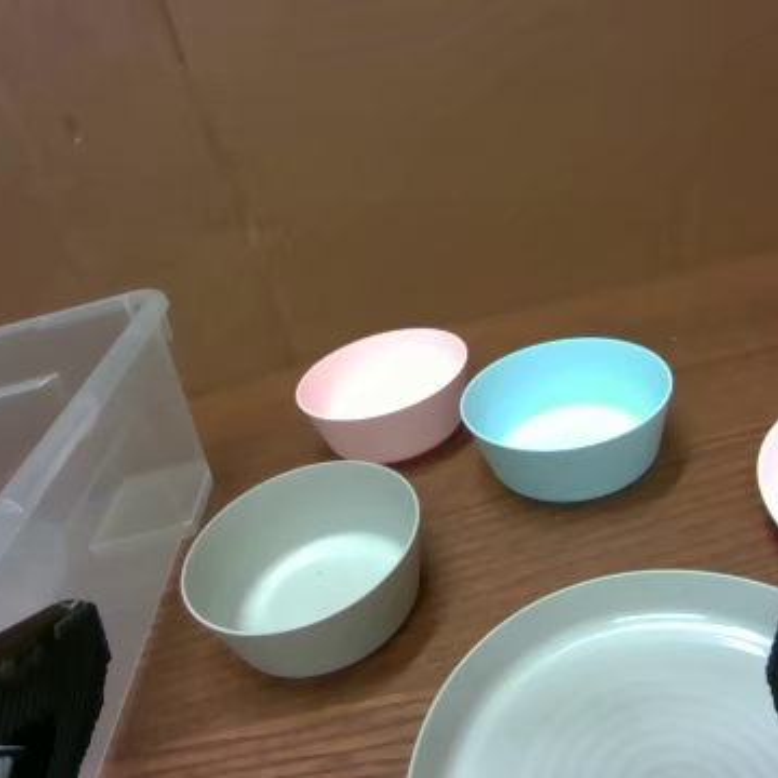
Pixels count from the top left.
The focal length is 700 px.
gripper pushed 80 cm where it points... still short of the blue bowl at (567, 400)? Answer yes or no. No
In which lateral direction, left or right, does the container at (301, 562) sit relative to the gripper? Left
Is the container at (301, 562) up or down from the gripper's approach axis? Down
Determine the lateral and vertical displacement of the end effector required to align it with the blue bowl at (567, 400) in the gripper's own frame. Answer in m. Right: 0.088 m, down: 0.127 m
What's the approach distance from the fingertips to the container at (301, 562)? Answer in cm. 23.9 cm
